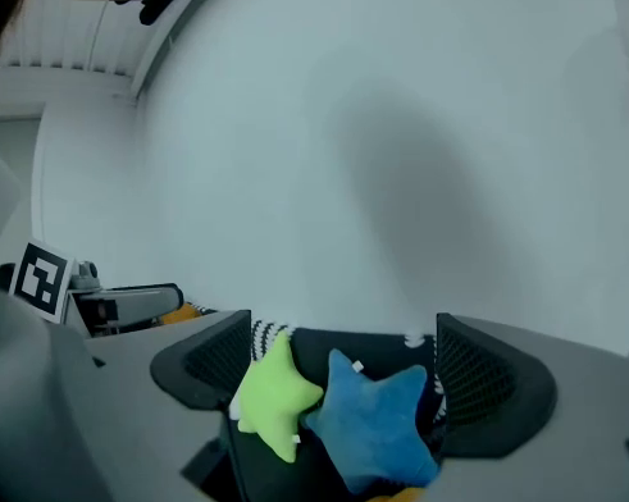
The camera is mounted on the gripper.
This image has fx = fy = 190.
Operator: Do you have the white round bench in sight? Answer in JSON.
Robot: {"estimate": false}
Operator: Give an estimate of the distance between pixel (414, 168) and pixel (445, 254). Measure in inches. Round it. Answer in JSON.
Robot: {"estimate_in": 7}
